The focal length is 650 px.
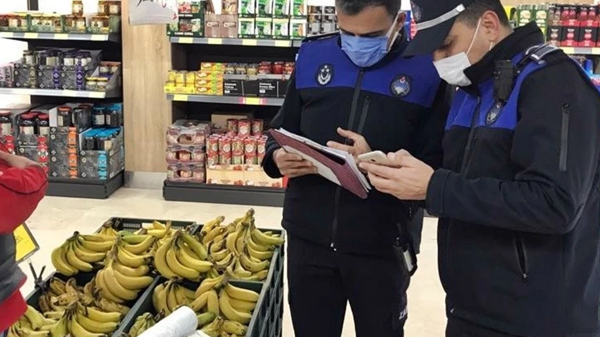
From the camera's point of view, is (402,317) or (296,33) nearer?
(402,317)

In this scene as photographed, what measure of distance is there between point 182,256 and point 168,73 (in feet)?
11.7

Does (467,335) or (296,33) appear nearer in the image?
(467,335)

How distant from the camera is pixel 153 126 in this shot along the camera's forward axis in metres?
5.99

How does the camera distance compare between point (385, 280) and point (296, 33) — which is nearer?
point (385, 280)

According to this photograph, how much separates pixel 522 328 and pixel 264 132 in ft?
14.7

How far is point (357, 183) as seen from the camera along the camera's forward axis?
202 cm

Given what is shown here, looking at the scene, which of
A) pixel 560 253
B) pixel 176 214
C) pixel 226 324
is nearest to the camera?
pixel 560 253

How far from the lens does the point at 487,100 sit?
171cm

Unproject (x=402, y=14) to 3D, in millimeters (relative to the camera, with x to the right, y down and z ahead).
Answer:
(350, -528, 2232)

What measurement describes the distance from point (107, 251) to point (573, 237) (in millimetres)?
1745

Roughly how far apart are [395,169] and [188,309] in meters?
0.82

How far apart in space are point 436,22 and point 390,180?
441 millimetres

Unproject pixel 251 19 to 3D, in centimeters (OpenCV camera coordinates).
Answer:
(-40, -125, 542)

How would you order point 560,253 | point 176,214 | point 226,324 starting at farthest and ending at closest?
point 176,214, point 226,324, point 560,253

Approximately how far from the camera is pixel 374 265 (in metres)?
2.23

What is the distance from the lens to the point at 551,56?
1605 millimetres

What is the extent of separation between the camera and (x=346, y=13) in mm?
2136

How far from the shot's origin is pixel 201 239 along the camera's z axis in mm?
2862

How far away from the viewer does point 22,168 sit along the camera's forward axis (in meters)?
1.68

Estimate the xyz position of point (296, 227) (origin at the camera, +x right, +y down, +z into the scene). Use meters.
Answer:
(-0.01, 0.21, 2.31)

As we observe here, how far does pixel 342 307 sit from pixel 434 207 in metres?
0.82

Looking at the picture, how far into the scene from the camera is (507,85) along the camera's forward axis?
63.8 inches
